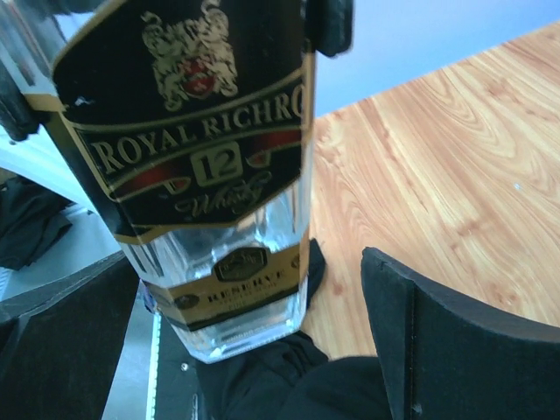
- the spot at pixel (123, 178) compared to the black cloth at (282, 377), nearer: The spot at pixel (123, 178)
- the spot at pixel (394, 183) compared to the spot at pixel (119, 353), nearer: The spot at pixel (119, 353)
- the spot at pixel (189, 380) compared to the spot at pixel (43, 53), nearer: The spot at pixel (43, 53)
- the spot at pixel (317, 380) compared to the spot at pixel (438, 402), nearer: The spot at pixel (438, 402)
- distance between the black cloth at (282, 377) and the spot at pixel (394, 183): 29.8 centimeters
